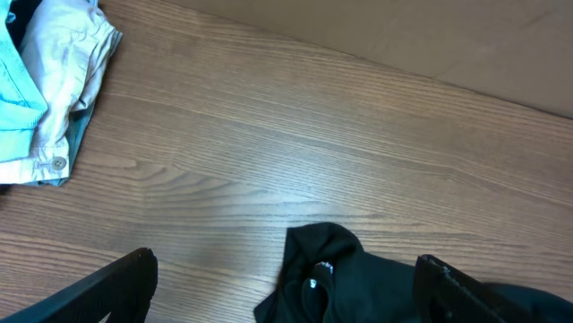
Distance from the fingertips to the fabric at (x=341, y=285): 0.354 m.
